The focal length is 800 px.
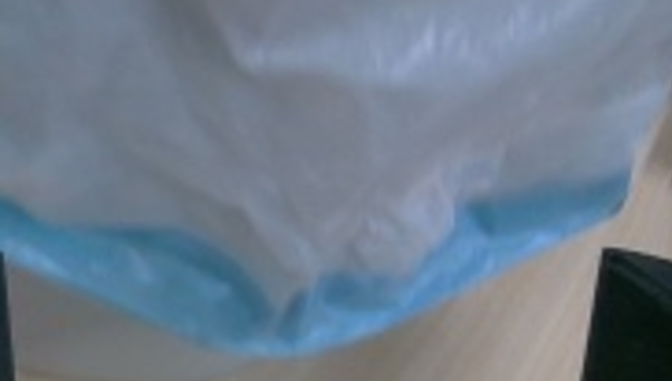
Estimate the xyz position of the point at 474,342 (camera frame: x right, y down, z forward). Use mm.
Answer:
(57, 65, 347)

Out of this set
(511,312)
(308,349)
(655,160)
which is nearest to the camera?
(308,349)

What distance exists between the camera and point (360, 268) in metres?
0.176

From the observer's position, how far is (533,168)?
0.625 ft

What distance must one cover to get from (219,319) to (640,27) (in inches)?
3.93

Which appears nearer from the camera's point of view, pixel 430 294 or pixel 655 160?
pixel 430 294

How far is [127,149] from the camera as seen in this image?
12.7 centimetres

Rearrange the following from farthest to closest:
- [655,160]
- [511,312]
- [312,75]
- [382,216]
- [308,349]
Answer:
1. [655,160]
2. [511,312]
3. [308,349]
4. [382,216]
5. [312,75]

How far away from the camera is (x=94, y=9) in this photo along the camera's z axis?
10.1 cm

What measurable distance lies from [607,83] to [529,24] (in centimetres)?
5.4

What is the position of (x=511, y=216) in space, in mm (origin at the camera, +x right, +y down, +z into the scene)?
(42, 7, 203)

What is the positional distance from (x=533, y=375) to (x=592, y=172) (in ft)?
0.580

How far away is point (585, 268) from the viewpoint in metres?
0.388

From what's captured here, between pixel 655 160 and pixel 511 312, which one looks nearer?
pixel 511 312

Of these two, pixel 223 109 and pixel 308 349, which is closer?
pixel 223 109

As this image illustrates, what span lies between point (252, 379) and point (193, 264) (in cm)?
15.3

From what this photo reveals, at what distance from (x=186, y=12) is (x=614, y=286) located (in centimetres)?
6.3

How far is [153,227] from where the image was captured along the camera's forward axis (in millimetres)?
155

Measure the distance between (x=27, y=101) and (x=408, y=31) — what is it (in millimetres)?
55

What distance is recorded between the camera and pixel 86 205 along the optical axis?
0.137 meters

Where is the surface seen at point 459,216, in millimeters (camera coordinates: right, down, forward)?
(29, 7, 200)

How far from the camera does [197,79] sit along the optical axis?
0.384 feet

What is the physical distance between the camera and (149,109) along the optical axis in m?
0.120
